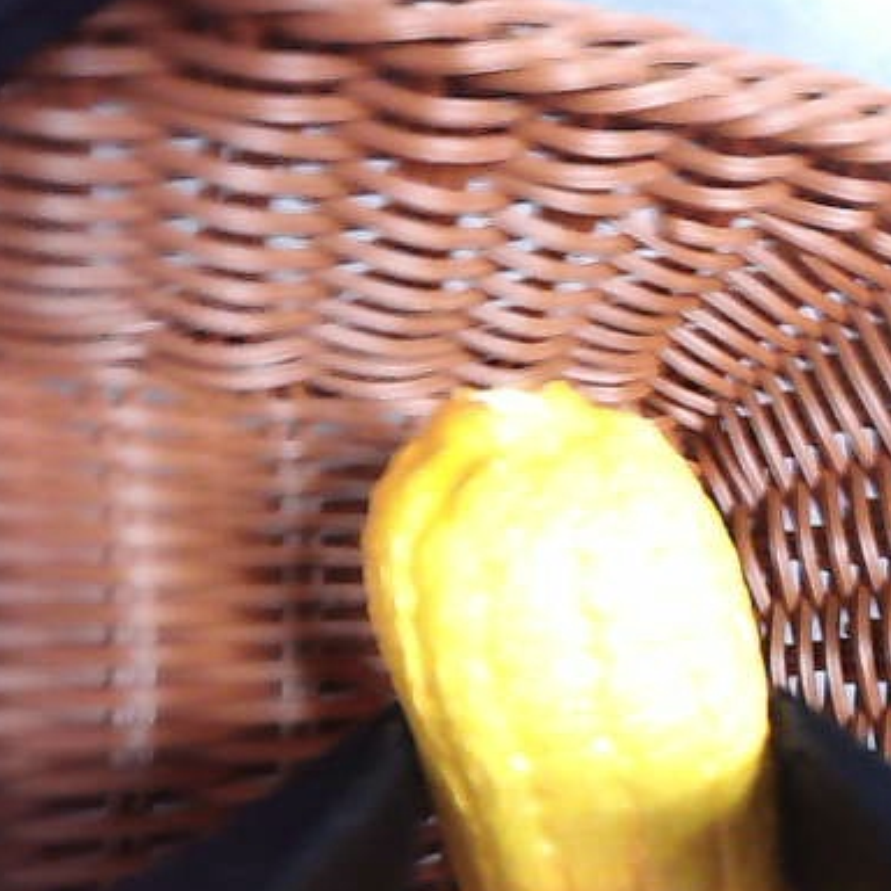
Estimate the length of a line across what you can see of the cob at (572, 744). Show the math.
True span ≈ 4.7 cm
Endpoints: (428, 773), (767, 707)
Apparent span = sqrt((767 - 428)^2 + (773 - 707)^2) = 345 px
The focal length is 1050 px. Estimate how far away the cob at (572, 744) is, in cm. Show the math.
Distance from the camera = focal length * true span / apparent span = 1050 * 4.7 / 345 = 14.3 cm
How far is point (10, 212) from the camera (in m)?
0.167
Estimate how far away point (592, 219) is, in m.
0.196
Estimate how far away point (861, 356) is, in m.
0.214
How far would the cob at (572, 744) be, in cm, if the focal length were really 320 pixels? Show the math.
Distance from the camera = focal length * true span / apparent span = 320 * 4.7 / 345 = 4.4 cm
